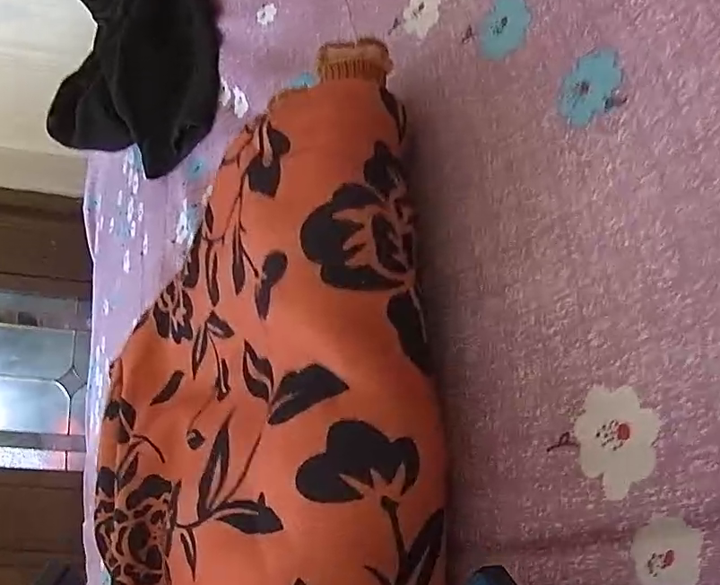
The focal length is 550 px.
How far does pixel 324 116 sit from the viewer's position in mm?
169

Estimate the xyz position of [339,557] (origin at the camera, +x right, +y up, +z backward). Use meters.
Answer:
(-0.004, -0.062, -0.119)

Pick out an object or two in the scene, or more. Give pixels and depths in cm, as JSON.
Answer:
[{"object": "black garment", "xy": [138, 35], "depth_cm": 39.9}]

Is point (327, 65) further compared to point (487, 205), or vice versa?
point (327, 65)

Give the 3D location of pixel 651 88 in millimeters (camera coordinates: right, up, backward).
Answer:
(75, 56, -121)

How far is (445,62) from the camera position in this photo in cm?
18.8

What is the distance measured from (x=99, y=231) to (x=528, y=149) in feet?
2.15

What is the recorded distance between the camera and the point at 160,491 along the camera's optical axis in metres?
0.23

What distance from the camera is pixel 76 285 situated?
3.397 ft

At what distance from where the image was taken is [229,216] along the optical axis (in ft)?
0.66

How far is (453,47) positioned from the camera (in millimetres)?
186

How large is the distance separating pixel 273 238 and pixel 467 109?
0.256 feet

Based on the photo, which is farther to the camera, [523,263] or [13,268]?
[13,268]

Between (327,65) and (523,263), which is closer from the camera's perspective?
(523,263)

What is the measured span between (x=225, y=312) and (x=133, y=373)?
0.10m

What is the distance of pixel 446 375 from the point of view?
0.542ft

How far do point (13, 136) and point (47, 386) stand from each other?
0.55 meters

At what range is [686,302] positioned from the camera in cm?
10.8
